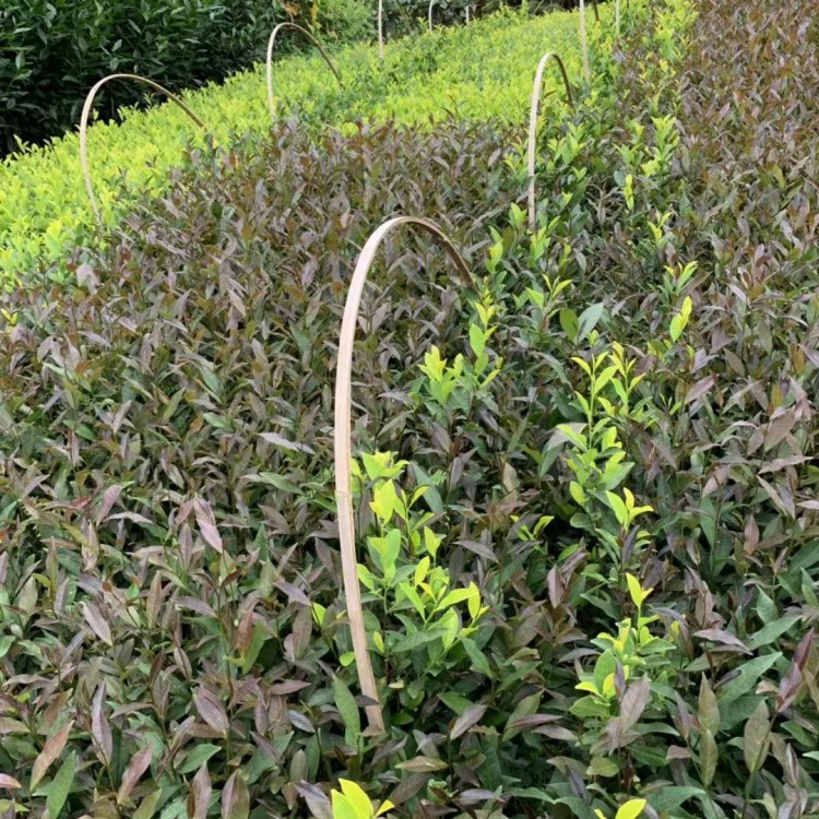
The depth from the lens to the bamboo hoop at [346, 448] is 1.28 m.
